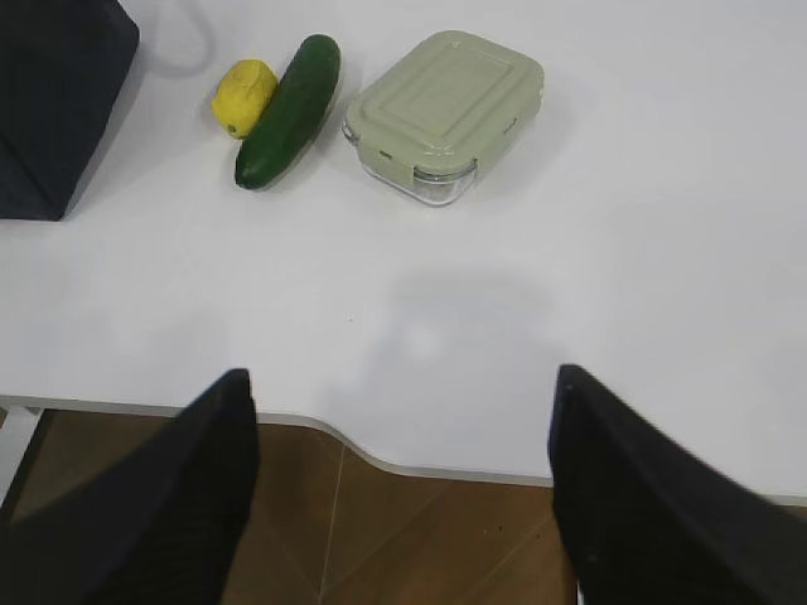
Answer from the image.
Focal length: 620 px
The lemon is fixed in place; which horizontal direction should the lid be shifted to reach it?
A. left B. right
A. left
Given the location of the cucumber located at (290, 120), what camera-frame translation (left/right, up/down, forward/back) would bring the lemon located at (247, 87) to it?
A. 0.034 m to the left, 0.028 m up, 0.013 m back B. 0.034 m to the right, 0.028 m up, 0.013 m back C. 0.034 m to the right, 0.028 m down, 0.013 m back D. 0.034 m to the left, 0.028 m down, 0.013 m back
C. 0.034 m to the right, 0.028 m down, 0.013 m back
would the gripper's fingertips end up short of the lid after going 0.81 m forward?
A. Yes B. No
B. No
